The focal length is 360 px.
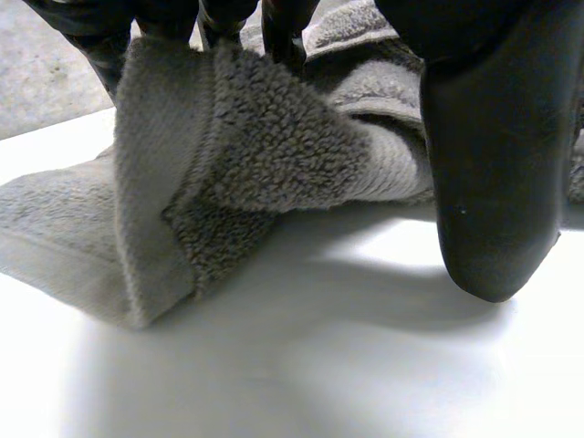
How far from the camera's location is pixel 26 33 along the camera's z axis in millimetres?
525

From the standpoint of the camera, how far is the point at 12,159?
41.7 centimetres

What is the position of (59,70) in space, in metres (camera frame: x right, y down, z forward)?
(-0.372, -0.241, 0.566)

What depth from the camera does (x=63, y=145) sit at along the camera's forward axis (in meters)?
0.45

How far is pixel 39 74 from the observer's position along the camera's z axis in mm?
546

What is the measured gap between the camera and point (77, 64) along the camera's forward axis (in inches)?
22.97

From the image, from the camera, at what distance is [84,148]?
1.392 ft

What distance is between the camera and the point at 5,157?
42.5 centimetres

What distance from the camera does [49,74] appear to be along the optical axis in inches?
21.91

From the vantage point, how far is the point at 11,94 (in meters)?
0.52
